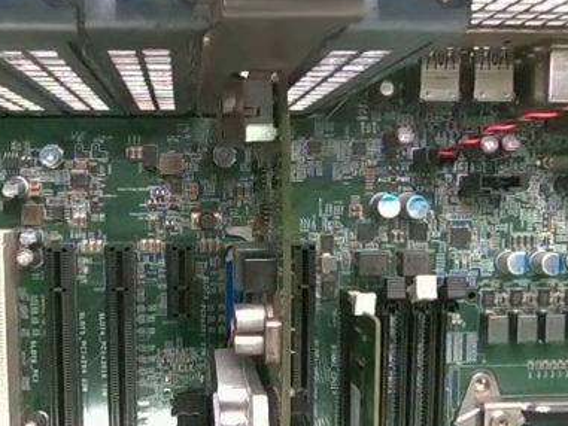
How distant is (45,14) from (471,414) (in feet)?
0.642

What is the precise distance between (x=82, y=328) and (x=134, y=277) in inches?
0.99

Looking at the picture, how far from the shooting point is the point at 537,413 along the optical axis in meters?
0.222

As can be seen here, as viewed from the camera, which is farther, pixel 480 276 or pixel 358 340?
pixel 480 276

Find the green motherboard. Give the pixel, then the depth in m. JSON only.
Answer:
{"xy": [112, 195], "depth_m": 0.195}

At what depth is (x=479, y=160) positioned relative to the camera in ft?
0.702

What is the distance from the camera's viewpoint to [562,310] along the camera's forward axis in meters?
0.223

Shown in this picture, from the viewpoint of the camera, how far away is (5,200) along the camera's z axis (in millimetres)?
188

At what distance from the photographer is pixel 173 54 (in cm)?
10.9

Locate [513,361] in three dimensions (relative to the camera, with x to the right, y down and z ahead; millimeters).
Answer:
(82, 54, 220)

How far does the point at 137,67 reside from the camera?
4.71 inches

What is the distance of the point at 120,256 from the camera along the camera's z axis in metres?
0.188

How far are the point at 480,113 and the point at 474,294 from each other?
64mm

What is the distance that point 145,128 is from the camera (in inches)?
7.72

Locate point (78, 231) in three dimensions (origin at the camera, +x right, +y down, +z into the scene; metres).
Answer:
(-0.070, 0.006, 0.193)

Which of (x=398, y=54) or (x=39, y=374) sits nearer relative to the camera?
(x=398, y=54)

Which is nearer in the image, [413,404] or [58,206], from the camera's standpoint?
[58,206]

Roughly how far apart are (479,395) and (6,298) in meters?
0.169
